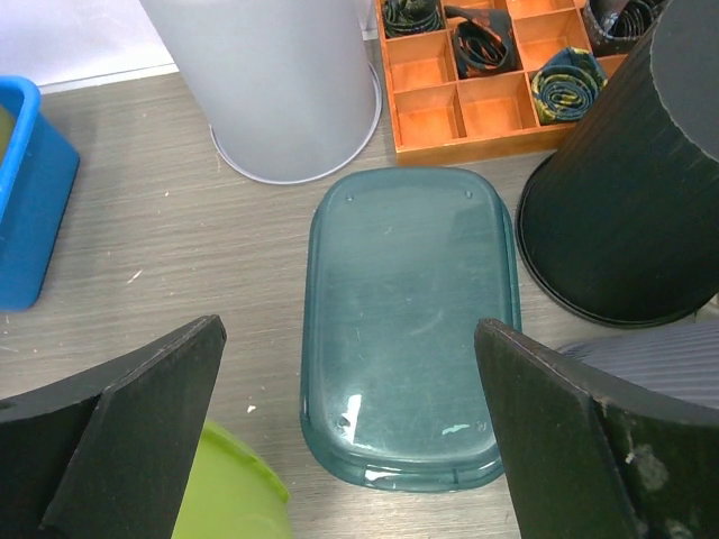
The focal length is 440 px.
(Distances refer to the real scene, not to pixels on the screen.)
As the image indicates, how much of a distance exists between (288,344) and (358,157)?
26.4 cm

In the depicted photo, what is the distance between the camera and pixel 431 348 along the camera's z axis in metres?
0.428

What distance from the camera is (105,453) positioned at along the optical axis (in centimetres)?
8.1

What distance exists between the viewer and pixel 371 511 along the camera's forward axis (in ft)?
1.543

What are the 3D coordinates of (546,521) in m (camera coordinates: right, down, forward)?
(0.042, 0.054, 0.096)

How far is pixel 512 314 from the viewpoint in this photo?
43.4cm

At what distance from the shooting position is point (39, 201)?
0.585 meters

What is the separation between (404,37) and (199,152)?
0.326 m

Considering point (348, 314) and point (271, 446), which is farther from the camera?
point (271, 446)

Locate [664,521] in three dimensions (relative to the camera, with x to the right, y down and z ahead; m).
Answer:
(0.045, 0.036, 0.064)

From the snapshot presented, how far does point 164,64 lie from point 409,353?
599 millimetres

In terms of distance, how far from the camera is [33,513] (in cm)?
6.7

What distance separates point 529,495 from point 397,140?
496 millimetres

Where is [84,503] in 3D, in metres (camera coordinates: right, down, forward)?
(-0.047, 0.040, 0.076)

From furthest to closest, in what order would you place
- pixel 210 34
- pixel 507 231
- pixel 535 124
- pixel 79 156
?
pixel 79 156 > pixel 535 124 > pixel 507 231 > pixel 210 34

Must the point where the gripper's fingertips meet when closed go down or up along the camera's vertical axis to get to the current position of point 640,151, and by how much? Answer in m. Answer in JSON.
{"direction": "up", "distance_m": 0.103}

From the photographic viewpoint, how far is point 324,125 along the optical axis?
519 millimetres

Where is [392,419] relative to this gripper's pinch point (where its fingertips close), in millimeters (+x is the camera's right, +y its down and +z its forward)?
(39, 118, 265)

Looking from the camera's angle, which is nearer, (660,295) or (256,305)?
(660,295)

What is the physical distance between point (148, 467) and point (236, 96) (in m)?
0.427

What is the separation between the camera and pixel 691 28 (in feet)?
0.926

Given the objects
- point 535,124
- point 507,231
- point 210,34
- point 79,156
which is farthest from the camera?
point 79,156

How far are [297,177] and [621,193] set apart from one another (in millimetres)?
384

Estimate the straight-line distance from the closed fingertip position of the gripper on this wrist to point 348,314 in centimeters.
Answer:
30.1

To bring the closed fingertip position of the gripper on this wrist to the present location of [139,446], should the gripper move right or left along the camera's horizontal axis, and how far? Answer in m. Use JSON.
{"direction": "left", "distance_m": 0.044}

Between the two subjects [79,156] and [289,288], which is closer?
[289,288]

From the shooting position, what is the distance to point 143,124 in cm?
66.1
